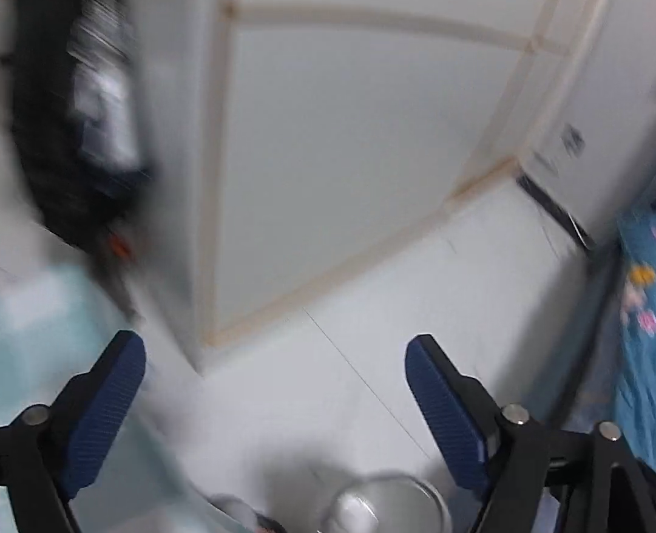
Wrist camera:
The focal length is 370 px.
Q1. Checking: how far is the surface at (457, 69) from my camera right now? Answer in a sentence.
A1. The surface at (457, 69) sits 57.1 cm from the camera.

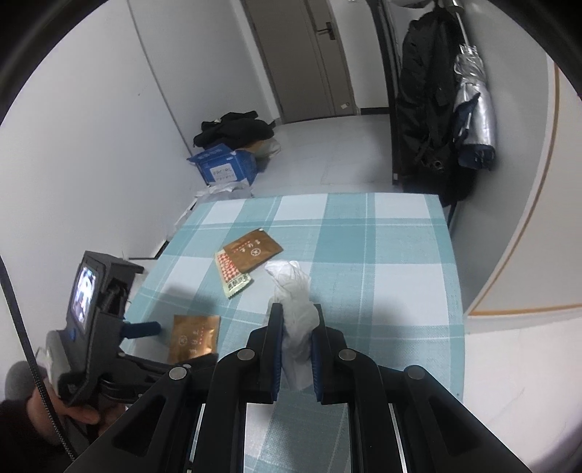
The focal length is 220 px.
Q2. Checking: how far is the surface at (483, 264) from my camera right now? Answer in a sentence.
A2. The surface at (483, 264) sits 33.6 cm from the camera.

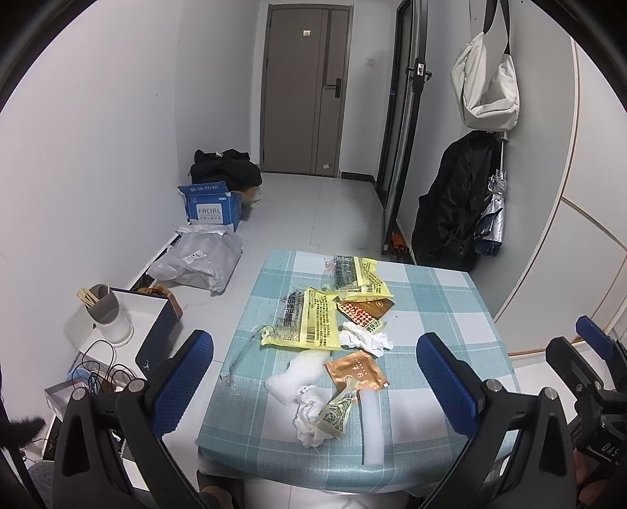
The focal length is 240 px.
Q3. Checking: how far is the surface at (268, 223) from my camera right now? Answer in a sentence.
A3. The surface at (268, 223) sits 151.6 cm from the camera.

